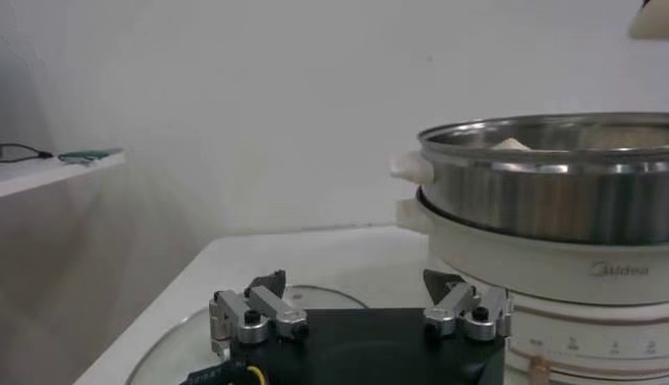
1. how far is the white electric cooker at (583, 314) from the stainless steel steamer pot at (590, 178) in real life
Straight line: 4.5 in.
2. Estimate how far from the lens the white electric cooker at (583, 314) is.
Depth: 10.9 in.
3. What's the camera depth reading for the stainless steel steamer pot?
Depth: 9.7 in.
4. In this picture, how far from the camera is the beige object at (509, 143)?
Around 17.3 in.
